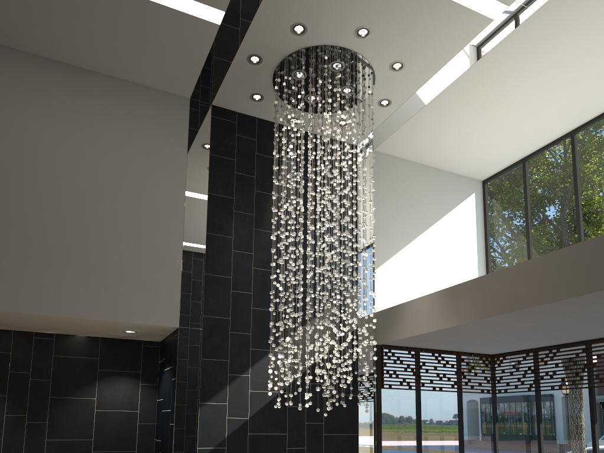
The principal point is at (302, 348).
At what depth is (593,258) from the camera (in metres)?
4.55

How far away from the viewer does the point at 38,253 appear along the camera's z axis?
5804mm

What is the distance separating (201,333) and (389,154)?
434cm

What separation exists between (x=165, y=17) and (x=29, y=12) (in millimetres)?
1447

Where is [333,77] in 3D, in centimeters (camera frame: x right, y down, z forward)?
(40, -341, 640)

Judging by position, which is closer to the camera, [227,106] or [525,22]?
[525,22]

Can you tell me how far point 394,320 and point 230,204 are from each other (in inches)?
110

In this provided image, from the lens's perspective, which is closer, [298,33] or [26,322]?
[298,33]

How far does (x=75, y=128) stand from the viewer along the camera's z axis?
6159 mm

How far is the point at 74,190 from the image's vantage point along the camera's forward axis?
6.06 meters

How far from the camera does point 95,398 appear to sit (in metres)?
7.07

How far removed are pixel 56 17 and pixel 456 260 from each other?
6434 mm

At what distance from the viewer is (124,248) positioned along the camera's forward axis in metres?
6.22

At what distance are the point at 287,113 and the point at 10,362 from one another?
5.05 m

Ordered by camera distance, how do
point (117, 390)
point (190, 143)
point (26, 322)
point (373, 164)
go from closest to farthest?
point (26, 322)
point (190, 143)
point (117, 390)
point (373, 164)

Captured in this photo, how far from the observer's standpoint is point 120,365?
23.8 ft

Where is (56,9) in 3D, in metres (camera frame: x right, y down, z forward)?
(-2.61, -3.60, 5.40)

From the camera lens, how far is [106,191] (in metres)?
6.22

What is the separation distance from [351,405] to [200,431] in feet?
7.30

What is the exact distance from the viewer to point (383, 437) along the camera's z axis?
24.5 ft

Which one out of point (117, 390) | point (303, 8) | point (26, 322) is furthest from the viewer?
point (117, 390)

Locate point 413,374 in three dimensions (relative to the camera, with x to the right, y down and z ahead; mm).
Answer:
(1703, 392, 7790)
